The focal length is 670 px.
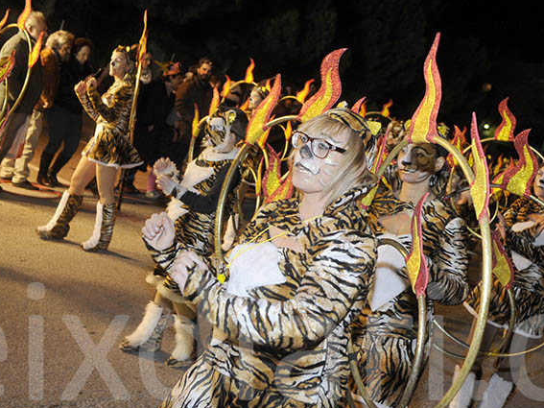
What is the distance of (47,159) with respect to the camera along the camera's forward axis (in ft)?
32.0

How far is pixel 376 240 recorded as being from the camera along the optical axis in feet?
7.41

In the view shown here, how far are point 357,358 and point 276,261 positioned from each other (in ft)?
2.84

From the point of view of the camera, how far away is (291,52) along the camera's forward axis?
21.4 meters

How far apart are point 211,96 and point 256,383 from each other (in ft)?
32.9

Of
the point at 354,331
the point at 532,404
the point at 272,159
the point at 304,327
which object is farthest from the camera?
the point at 532,404

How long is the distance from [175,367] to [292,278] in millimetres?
3067

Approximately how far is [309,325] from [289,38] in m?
19.6

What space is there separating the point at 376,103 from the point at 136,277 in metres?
21.4

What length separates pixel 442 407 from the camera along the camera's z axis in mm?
2223

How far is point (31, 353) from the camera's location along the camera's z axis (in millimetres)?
4670

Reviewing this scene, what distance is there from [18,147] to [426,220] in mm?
7812

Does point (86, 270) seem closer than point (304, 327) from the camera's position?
No

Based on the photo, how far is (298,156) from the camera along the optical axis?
234 cm

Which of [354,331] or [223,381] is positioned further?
[354,331]

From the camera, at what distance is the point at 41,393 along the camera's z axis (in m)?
4.21

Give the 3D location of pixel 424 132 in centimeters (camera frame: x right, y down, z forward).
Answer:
(54, -26, 237)

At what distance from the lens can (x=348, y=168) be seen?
229cm

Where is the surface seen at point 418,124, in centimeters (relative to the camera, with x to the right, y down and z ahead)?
(53, -29, 240)

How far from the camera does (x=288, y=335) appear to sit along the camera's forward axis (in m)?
2.02

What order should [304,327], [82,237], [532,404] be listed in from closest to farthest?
[304,327], [532,404], [82,237]

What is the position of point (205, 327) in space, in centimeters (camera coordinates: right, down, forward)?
(-58, 109, 606)

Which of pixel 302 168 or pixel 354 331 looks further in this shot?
pixel 354 331
